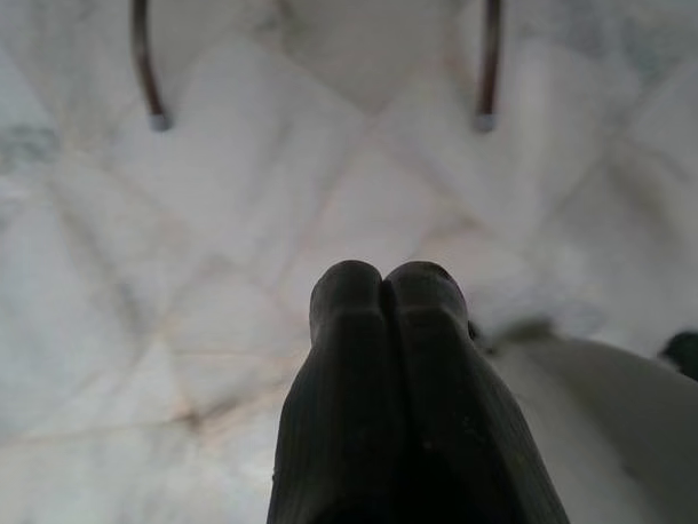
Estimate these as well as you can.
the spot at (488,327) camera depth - 0.61 m
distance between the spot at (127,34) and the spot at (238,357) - 0.49 m
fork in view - no
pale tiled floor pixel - (209,276)
